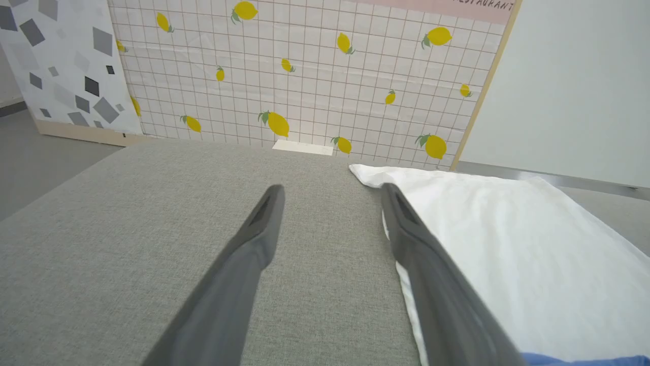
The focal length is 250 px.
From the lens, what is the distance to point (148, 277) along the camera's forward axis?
21.9 cm

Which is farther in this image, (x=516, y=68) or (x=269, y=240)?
(x=516, y=68)

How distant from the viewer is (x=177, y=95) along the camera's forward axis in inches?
37.11

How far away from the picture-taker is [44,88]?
96.9 centimetres

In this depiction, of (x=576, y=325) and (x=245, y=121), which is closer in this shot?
(x=576, y=325)

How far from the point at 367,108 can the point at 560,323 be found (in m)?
0.776

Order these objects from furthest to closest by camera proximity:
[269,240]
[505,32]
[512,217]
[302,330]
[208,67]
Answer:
[208,67] > [505,32] > [512,217] > [302,330] > [269,240]

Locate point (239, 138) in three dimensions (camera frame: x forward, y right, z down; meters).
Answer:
(1.005, -0.339, -0.146)

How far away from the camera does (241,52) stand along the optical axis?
2.728ft

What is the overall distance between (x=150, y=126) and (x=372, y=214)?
109.2 cm

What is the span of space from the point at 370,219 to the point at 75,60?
1246 mm

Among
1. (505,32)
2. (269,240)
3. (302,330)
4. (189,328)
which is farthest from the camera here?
(505,32)

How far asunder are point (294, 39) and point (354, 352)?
33.09 inches

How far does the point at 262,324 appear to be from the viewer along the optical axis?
195mm

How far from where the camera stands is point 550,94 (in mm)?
959

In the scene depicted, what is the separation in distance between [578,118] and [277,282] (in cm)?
139.0

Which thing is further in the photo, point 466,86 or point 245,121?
point 245,121

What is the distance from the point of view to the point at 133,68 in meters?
0.897

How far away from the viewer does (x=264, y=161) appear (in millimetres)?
409

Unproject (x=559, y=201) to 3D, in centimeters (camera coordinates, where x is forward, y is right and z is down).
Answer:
(38.3, 37.6, 4.3)

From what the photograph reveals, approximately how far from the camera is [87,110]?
3.317ft

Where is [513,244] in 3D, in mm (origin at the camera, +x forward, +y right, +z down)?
(285, 222, 82)

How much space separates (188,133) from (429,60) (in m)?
0.937
